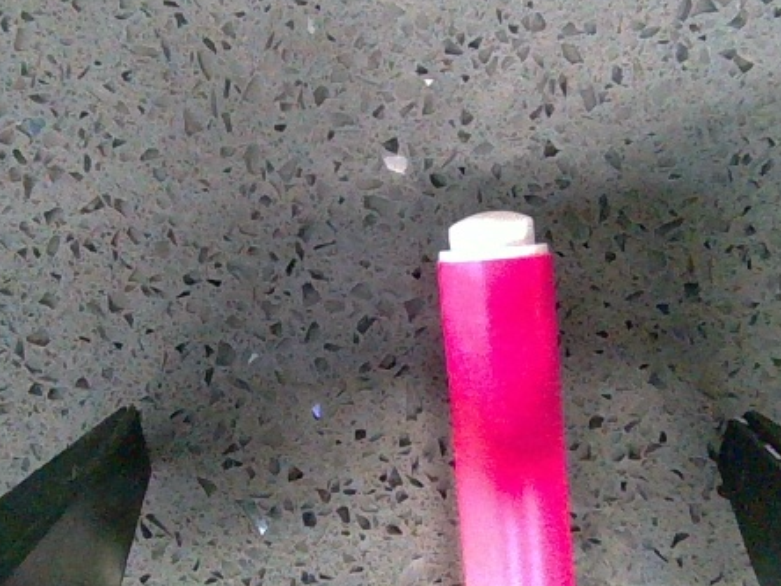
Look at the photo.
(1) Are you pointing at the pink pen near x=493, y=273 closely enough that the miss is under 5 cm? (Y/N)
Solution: Y
